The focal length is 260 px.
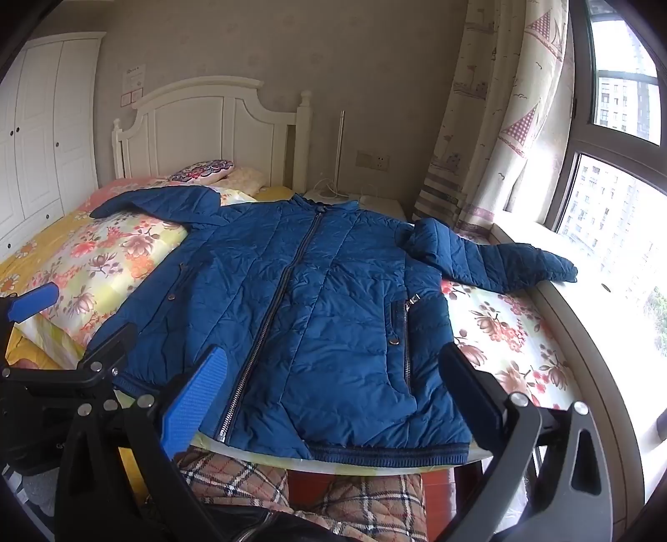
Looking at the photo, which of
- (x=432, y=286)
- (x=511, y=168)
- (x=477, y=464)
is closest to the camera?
(x=477, y=464)

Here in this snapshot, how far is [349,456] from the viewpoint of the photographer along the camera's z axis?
0.211 meters

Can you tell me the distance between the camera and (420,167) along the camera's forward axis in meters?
1.306

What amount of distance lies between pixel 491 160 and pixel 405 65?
2.846ft

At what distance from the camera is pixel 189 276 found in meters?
0.396

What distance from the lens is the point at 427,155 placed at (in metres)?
1.262

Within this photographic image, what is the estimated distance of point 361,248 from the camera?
54.4 centimetres

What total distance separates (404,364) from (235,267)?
1.029 feet

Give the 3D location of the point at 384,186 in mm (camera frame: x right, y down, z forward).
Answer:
(295, -506, 1395)

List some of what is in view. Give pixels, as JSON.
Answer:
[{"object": "window sill", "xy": [584, 325]}]

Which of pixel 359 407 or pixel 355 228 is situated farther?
pixel 355 228

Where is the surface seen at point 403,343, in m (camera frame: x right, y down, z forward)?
(0.096, 0.093, 0.334)

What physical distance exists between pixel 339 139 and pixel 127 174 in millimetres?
1627

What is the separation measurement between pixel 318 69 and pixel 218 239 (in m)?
1.155

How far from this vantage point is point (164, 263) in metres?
0.428

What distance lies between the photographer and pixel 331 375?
0.852 ft

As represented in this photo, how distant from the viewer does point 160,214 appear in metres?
0.519

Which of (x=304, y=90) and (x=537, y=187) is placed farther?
(x=304, y=90)
